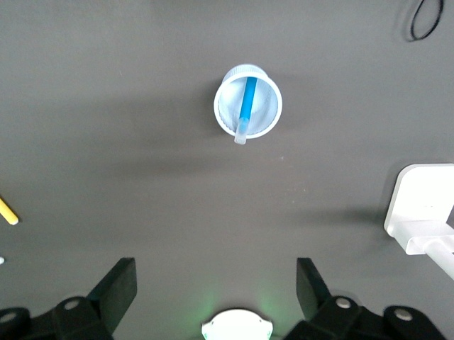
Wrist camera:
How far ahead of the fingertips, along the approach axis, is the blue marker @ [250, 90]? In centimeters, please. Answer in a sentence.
Measured along the approach axis, the fingertips are short of the blue marker @ [250, 90] by 26.4 centimeters.
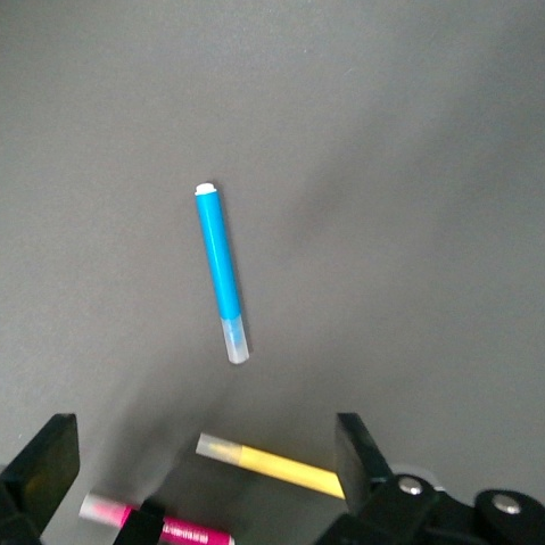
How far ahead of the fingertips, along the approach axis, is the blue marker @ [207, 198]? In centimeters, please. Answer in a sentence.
Measured along the approach axis, the fingertips are short of the blue marker @ [207, 198] by 15.3 centimeters.
